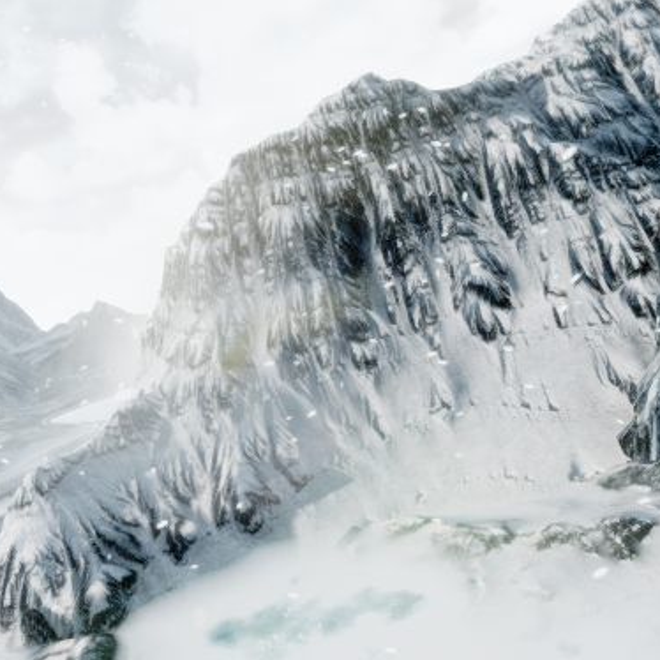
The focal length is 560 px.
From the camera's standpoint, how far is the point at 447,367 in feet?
23.5

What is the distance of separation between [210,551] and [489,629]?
2.80 meters

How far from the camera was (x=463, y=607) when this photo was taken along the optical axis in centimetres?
404

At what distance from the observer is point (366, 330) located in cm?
769

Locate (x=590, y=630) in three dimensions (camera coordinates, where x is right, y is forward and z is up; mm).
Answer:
(1632, 3563, -1915)

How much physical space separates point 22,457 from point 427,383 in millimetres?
11095

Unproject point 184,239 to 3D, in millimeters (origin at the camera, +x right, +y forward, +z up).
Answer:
(-2452, 9398, 1471)

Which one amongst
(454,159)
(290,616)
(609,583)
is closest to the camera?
(609,583)

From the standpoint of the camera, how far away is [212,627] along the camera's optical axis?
14.9 ft

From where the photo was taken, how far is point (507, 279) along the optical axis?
305 inches

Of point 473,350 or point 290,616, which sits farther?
point 473,350

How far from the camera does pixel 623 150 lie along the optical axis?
8776mm

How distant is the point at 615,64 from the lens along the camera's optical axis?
10382 millimetres

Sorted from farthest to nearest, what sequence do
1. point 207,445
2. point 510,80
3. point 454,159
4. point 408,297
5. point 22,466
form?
point 22,466 → point 510,80 → point 454,159 → point 408,297 → point 207,445

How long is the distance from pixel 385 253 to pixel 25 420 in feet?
52.9

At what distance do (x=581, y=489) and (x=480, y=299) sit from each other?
3.03m

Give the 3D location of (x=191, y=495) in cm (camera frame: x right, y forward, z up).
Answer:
(-155, 598, -184)

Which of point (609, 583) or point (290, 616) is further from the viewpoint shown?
point (290, 616)

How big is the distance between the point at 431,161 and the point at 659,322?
397 cm

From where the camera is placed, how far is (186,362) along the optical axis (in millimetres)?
7715

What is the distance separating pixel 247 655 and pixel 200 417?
11.0ft

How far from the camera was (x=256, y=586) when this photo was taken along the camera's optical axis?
195 inches
